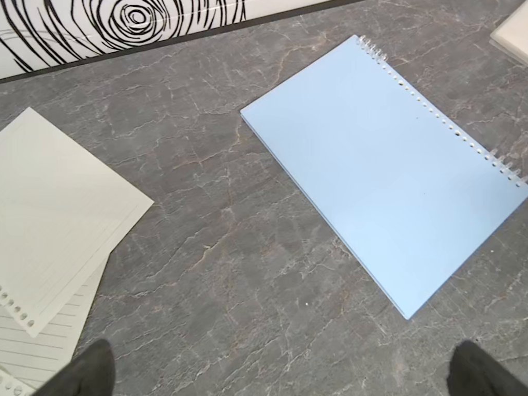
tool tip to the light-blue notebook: 298 millimeters
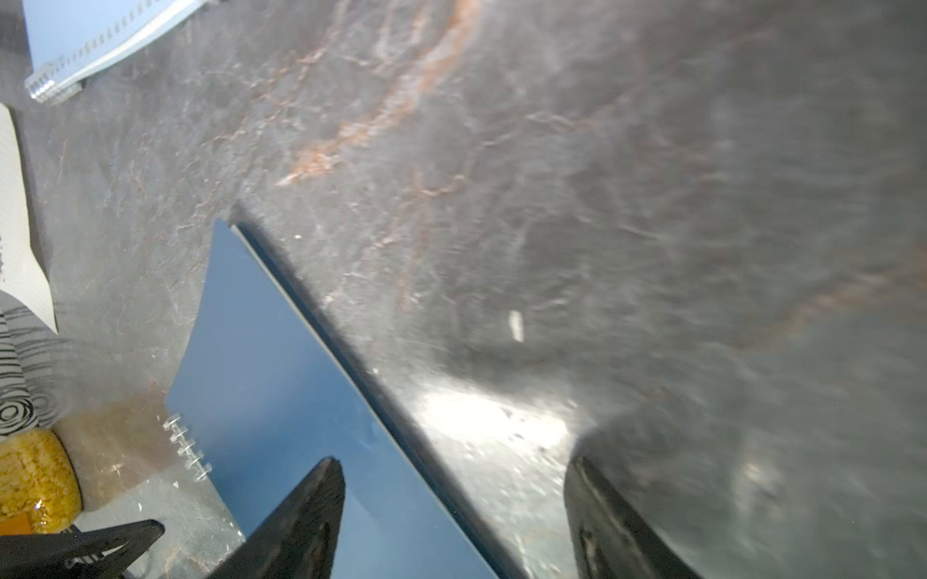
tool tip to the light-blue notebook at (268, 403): 120 millimeters
